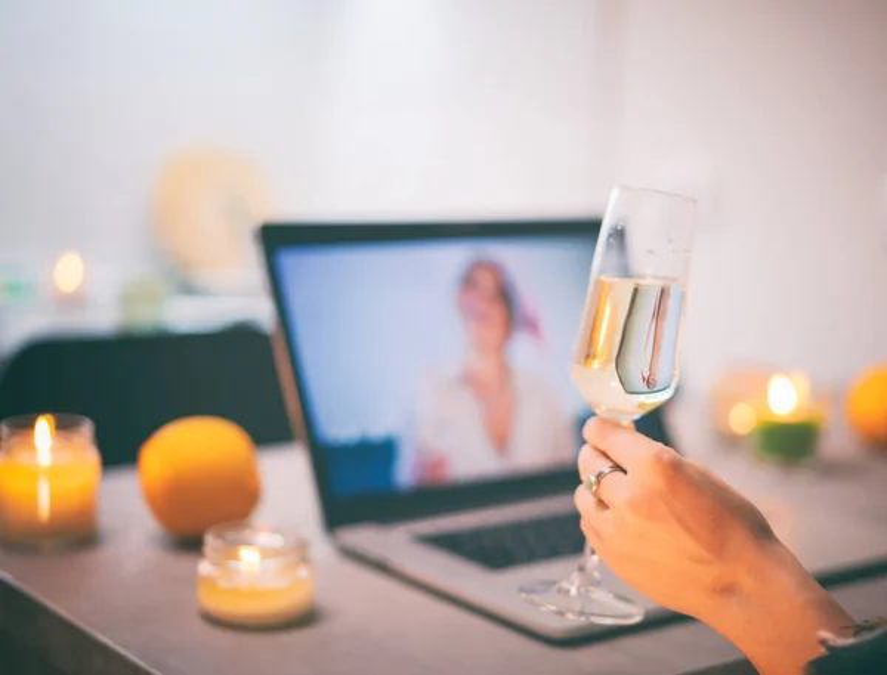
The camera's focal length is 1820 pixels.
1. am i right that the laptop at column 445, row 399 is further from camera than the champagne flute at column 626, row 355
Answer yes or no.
yes
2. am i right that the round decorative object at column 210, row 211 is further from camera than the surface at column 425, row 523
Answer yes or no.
yes
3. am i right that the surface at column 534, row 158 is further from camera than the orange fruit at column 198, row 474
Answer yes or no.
yes
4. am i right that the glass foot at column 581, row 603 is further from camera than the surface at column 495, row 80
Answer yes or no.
no
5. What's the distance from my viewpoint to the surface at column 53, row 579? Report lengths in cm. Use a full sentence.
Measured from the camera, the surface at column 53, row 579 is 104 cm away.
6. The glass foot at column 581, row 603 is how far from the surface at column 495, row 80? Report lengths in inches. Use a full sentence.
The 3D distance between the surface at column 495, row 80 and the glass foot at column 581, row 603 comes to 64 in.
